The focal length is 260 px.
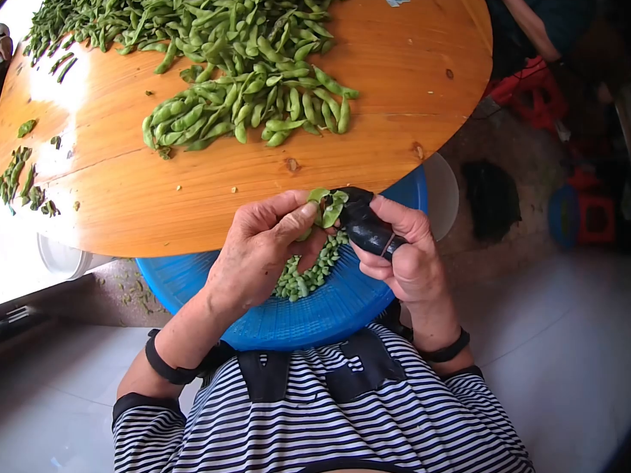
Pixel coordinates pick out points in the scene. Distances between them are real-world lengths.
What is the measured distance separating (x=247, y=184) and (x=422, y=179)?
228 millimetres

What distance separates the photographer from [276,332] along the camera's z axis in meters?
0.348

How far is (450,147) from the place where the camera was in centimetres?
109.7

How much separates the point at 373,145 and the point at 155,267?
330 millimetres

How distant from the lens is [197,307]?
8.25 inches

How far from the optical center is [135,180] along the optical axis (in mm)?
259

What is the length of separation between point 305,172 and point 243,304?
0.156 m

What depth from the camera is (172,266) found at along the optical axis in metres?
0.331

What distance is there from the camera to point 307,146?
0.282 metres

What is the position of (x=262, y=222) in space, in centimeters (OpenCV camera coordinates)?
(-4.5, -1.2, 21.9)

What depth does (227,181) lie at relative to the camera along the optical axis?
27.4 centimetres

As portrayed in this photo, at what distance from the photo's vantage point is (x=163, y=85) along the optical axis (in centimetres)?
25.2

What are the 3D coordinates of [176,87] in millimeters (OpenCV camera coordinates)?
(-168, -188, 256)

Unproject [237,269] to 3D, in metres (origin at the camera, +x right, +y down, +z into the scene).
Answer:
(-0.061, 0.026, 0.199)

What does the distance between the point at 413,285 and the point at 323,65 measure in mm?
268

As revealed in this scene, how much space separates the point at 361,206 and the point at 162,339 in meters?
0.235

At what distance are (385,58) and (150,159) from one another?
0.330 meters

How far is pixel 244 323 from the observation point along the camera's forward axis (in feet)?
1.171

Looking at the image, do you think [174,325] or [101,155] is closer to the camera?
[174,325]

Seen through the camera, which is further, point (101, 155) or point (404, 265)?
point (101, 155)
